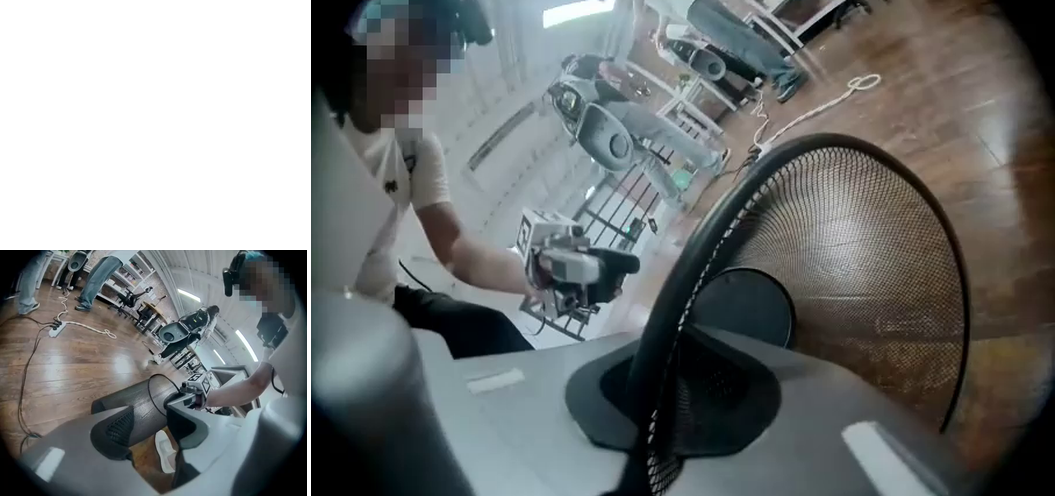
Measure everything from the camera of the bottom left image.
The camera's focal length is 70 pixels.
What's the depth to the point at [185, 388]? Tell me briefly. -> Approximately 25.7 centimetres.
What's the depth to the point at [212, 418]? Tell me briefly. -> Approximately 4.3 centimetres.
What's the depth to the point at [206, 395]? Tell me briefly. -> Approximately 21.0 centimetres.
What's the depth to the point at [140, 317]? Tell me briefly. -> Approximately 200.8 centimetres.
